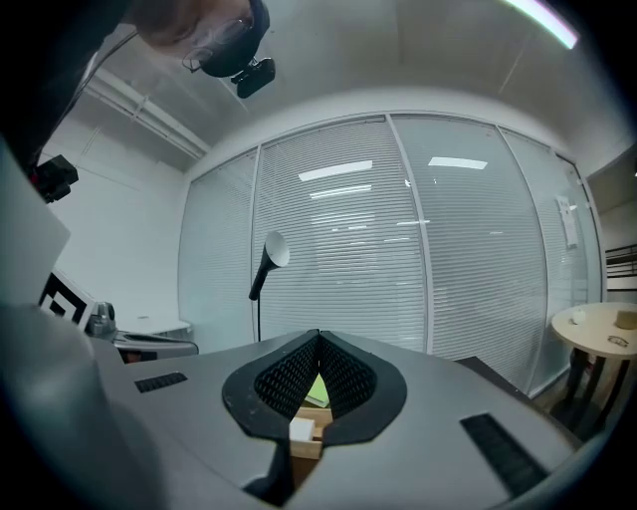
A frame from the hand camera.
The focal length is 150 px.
Along the camera's viewing axis, the surface at x=286, y=236 is 88.9 cm out.
The distance separating the surface at x=300, y=373 and the surface at x=320, y=352 is roughly 2.3 cm.
From the camera's viewpoint, the closer of the surface at x=320, y=352 and the surface at x=328, y=214 is the surface at x=320, y=352.
When the surface at x=303, y=123 and the surface at x=229, y=164 are compared by camera distance, the farther is the surface at x=229, y=164.
